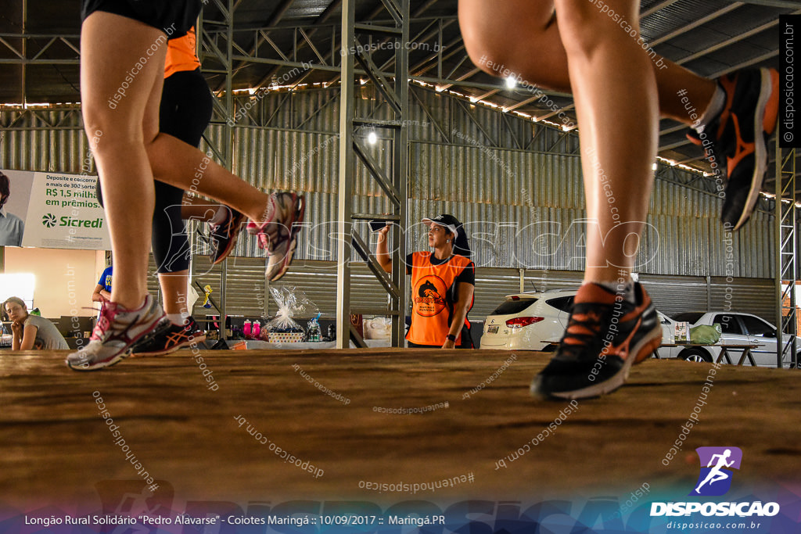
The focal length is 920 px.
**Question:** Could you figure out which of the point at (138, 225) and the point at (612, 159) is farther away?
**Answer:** the point at (138, 225)

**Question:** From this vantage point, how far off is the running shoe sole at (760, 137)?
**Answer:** roughly 4.6 feet

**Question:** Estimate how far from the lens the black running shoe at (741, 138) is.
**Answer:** roughly 4.6 feet

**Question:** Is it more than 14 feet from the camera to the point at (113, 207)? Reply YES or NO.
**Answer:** NO

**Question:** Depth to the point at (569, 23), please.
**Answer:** roughly 4.5 feet

